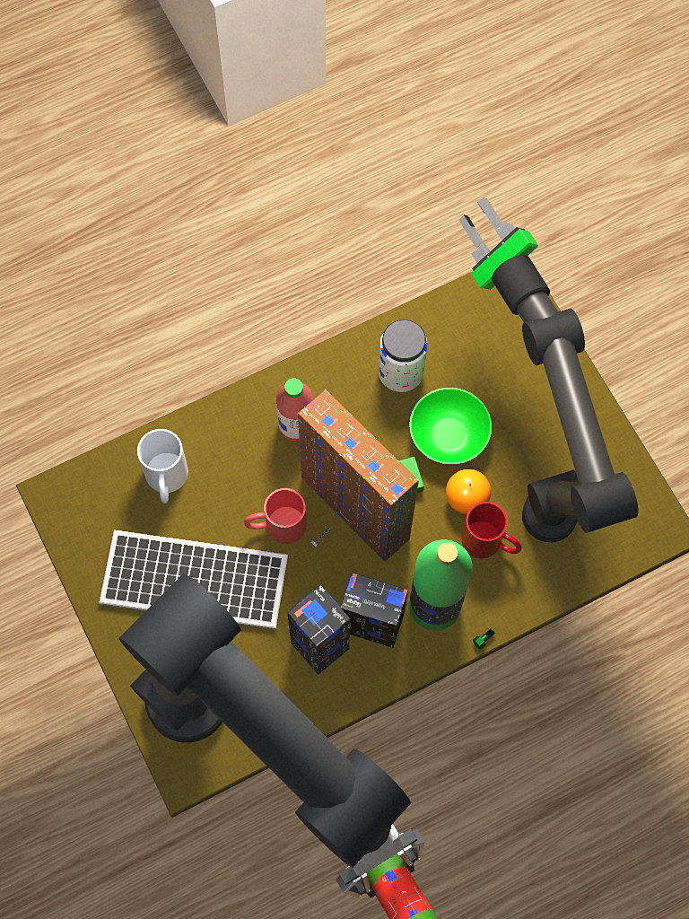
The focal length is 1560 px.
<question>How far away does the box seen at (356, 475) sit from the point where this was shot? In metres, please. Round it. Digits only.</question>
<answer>2.4</answer>
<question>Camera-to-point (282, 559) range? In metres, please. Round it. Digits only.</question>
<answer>2.6</answer>
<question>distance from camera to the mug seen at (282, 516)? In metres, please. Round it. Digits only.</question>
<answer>2.7</answer>
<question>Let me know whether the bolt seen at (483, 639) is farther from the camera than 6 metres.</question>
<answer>No.</answer>
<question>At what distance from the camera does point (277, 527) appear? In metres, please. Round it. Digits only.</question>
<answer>2.6</answer>
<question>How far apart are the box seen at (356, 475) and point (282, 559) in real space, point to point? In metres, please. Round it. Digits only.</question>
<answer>0.3</answer>
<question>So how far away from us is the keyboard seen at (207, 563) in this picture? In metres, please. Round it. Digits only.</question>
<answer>2.6</answer>
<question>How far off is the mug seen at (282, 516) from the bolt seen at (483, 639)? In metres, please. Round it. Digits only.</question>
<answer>0.4</answer>
